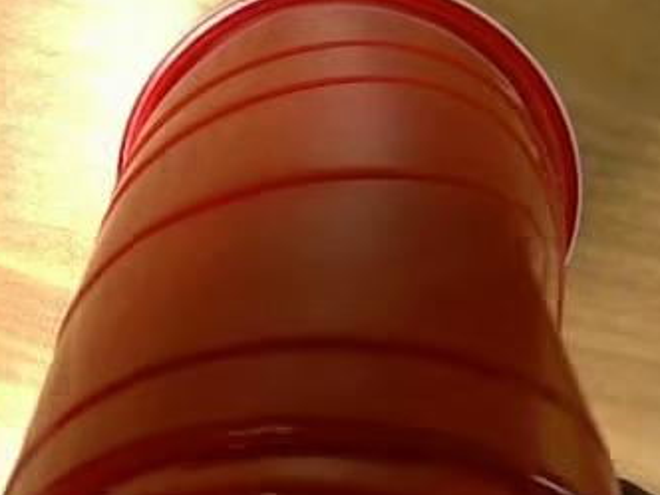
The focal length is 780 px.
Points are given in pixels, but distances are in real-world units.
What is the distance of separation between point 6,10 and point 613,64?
116 mm

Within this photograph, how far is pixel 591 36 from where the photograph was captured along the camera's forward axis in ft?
0.486

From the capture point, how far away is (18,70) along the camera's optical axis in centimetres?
15.3

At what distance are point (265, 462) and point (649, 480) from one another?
0.164 metres

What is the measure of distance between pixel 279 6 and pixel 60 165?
58 millimetres

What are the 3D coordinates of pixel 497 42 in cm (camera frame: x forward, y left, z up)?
(14.6, -3.0, 3.8)

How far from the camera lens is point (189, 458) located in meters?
0.063

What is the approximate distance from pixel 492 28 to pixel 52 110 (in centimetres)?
8.8

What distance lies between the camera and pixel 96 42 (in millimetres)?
150

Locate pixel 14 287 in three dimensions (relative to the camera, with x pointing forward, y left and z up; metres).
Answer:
(0.177, 0.074, -0.009)

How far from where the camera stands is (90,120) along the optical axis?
0.157m

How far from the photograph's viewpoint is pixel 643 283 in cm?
17.2

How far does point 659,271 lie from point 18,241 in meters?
0.140

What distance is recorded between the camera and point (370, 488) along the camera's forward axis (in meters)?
0.061

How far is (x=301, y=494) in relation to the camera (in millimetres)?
60

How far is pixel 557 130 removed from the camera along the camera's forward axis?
154 mm

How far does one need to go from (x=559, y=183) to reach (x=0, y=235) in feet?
0.395

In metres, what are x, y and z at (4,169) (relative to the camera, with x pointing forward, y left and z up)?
(0.163, 0.070, 0.017)
